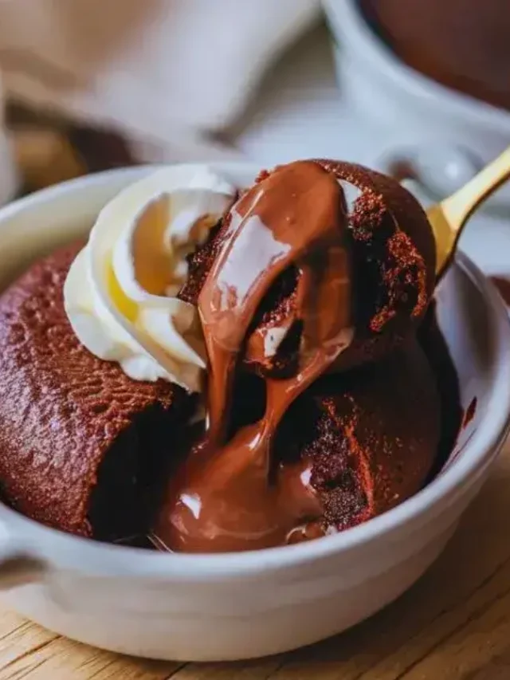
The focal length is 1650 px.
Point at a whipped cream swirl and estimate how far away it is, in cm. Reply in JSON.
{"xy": [147, 275], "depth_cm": 33.5}
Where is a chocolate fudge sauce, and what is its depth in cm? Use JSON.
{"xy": [228, 314], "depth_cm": 31.6}
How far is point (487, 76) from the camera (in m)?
0.42
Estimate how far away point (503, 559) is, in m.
0.35
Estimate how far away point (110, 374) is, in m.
0.33
